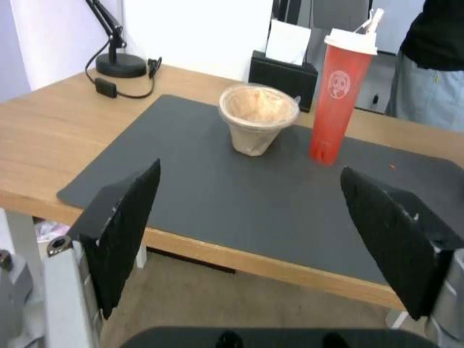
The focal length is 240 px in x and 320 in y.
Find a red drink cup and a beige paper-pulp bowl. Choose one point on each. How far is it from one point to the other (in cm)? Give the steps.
Red drink cup: pixel (350, 51), depth ~ 38.8 cm
Beige paper-pulp bowl: pixel (256, 111), depth ~ 54.0 cm
Difference in the image plane ~ 14.7 cm
Depth difference = 54.0 - 38.8 = 15.2 cm
Straight-line distance = sqrt(difference in the image plane**2 + depth difference**2) = sqrt(14.7**2 + 15.2**2) = 21.1 cm
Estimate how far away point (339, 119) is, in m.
0.433
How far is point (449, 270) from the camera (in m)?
0.074
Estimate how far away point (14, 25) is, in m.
0.865
